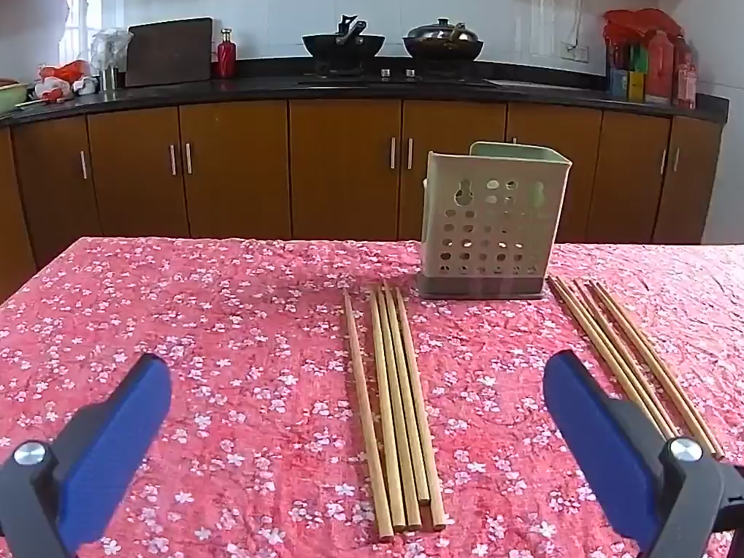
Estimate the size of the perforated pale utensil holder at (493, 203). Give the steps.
Physical size ≈ 15.2 cm
Edges: (490, 296), (500, 143)
Apparent size = √((500 − 490)² + (296 − 143)²) = 153 px
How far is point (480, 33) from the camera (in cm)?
188.7
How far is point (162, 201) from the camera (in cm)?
149.7
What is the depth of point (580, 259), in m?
0.52
